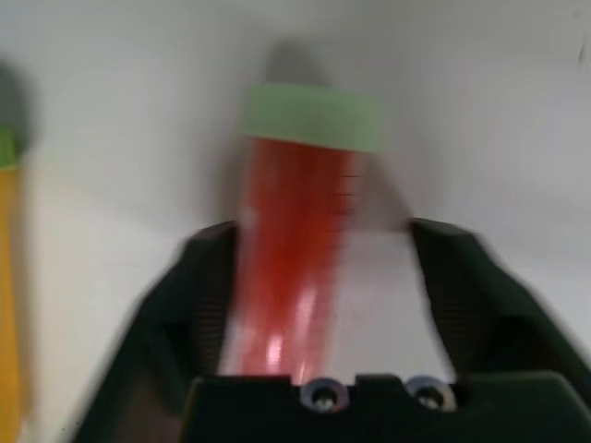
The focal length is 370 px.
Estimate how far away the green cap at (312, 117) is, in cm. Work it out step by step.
True size ≈ 1.3 cm
Edges: (309, 143), (317, 88)
Apparent size = sqrt((317 - 309)^2 + (143 - 88)^2) = 56 px
Depth = focal length * true size / apparent size = 370 * 1.3 / 56 = 8.6 cm
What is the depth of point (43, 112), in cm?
10.7
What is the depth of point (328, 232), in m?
0.10
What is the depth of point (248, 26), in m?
0.10
